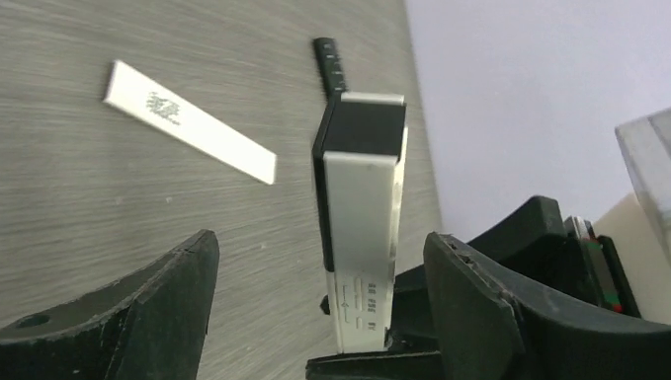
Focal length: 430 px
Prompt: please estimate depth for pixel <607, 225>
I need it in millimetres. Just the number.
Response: 167

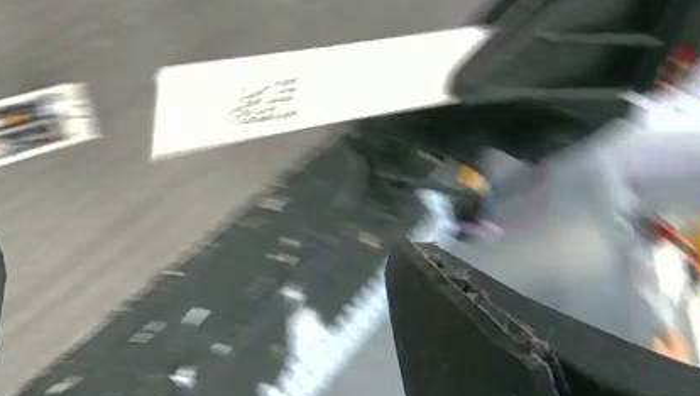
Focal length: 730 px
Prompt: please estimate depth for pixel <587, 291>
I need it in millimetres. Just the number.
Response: 791

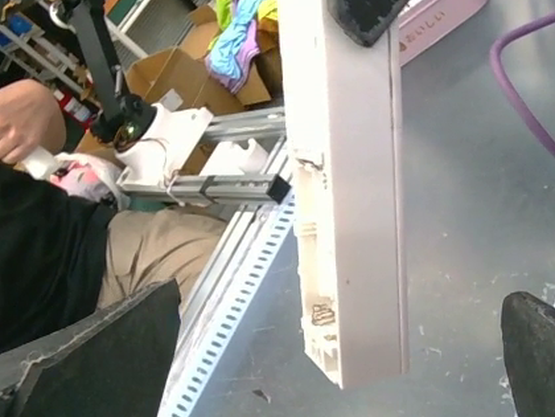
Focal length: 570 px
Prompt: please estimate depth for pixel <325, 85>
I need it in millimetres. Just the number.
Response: 132

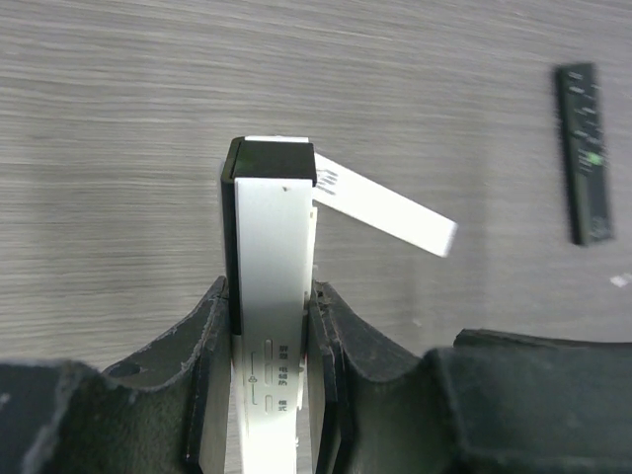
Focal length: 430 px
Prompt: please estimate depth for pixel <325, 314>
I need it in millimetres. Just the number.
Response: 108

